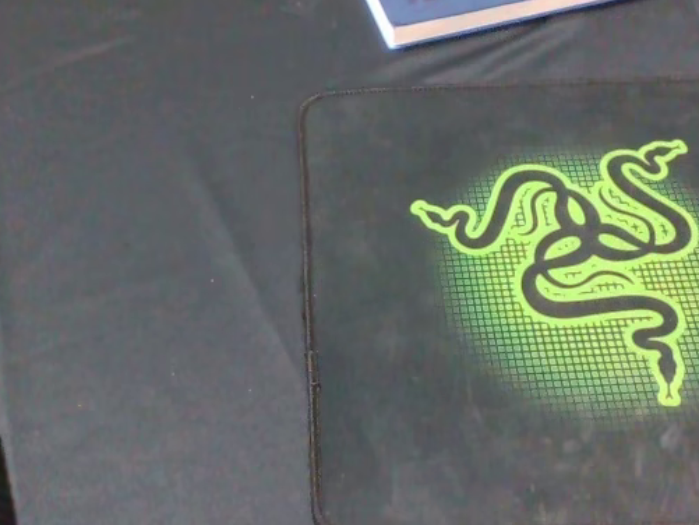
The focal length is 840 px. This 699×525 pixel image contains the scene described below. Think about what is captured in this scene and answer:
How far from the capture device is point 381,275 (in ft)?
1.318

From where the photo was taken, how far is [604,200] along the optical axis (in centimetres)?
43.1

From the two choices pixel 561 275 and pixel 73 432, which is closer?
pixel 73 432

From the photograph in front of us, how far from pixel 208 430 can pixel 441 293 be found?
0.124m

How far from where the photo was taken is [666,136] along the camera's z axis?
0.456 meters

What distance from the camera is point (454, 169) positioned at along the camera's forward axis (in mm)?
438

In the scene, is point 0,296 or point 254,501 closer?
point 254,501

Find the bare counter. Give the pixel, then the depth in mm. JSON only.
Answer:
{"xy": [113, 279], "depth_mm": 397}

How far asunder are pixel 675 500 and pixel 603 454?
0.266m

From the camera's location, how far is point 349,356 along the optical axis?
378 millimetres

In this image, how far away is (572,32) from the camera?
19.57 inches

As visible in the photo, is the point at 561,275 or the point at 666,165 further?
the point at 666,165

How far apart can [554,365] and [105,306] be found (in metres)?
0.206

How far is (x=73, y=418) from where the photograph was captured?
1.182 ft

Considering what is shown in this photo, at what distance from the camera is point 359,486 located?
1.141 feet

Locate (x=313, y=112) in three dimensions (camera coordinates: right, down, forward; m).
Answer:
(-0.020, -0.081, 0.457)

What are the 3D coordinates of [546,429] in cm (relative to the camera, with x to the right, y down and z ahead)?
(8.4, 7.1, 36.4)

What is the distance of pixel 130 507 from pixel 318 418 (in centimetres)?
8.5
